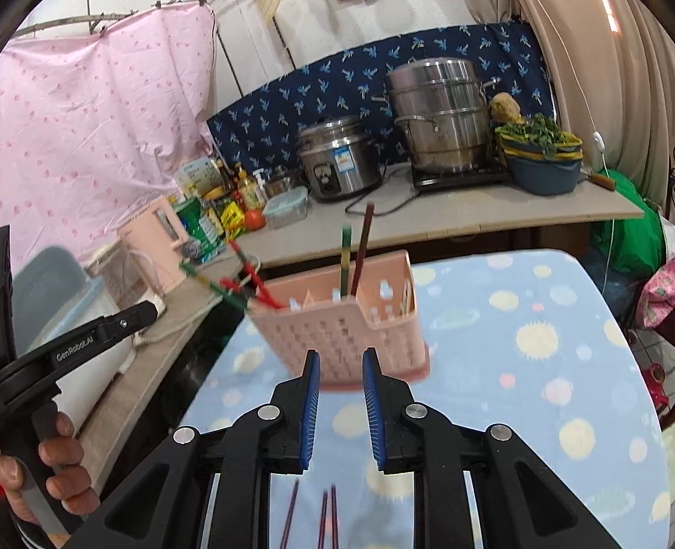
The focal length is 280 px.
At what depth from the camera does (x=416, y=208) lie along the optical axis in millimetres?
666

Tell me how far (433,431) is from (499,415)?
24.5 cm

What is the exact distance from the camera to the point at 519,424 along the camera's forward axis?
213 millimetres

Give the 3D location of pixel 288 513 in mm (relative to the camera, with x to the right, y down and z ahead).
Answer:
(-54, 255, 215)

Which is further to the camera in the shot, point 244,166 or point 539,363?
point 244,166

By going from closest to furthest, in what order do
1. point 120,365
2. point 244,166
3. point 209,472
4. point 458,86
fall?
1. point 209,472
2. point 120,365
3. point 458,86
4. point 244,166

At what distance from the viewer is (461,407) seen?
10.26 inches

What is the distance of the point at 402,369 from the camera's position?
308mm

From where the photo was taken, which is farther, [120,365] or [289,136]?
[289,136]

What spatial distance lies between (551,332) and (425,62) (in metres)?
0.645

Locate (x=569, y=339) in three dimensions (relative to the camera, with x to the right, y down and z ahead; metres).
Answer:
(0.301, 0.079, 0.261)

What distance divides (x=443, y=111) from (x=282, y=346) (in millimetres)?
639

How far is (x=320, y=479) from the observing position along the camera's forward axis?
0.800 ft

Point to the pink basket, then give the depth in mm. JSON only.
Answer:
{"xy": [343, 329], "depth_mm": 284}

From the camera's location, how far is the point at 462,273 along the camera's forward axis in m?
0.451

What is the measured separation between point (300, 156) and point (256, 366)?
0.677m

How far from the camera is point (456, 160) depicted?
0.649 meters

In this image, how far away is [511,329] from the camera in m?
0.318
